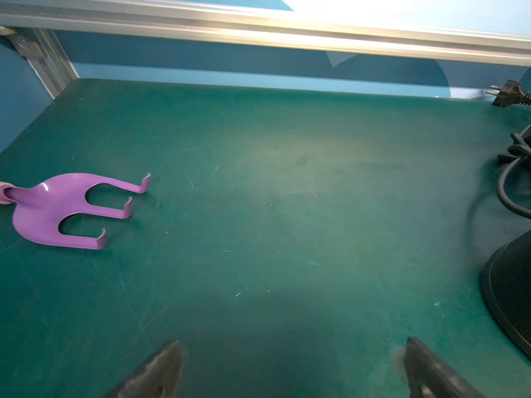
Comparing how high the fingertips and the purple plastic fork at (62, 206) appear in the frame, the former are lower.
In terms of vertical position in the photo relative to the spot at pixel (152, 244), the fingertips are further down.
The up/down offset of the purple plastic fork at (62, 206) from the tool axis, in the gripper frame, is 0.4 cm up.
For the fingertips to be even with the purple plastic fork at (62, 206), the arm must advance 10.1 cm.
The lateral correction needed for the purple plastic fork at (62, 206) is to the left.
